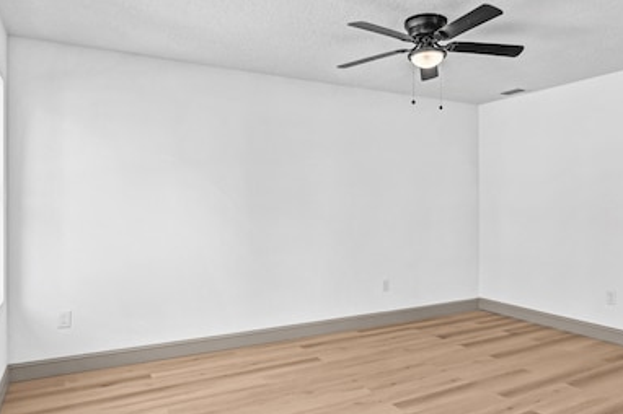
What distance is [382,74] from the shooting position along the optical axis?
15.3 ft

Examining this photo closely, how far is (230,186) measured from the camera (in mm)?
4623

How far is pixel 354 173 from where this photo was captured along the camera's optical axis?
522cm

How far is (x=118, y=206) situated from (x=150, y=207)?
0.24 m

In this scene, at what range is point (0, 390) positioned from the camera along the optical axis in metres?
3.49

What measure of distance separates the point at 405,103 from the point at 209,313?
302 cm

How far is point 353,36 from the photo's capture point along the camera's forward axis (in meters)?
3.63

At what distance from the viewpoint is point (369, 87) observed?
5.21 meters

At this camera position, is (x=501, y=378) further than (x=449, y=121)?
No

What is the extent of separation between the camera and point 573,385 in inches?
132

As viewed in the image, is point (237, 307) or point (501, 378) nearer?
point (501, 378)

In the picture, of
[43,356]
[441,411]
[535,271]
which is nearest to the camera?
[441,411]

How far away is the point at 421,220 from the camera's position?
5.58 metres

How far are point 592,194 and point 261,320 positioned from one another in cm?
343

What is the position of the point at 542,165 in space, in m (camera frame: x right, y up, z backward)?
(2.51, 0.45, -5.15)

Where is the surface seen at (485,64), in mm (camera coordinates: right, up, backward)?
(1511, 1237, -4182)

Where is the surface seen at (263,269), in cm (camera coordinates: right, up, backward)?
(-43, -59, -475)

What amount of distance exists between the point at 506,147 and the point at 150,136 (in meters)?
3.80

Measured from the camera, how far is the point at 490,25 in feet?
10.7

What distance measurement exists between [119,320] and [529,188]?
4247 mm

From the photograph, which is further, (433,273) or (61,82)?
(433,273)

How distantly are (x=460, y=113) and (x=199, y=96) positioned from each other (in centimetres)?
307

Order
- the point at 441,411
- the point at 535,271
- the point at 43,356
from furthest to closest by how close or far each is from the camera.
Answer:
the point at 535,271 > the point at 43,356 > the point at 441,411
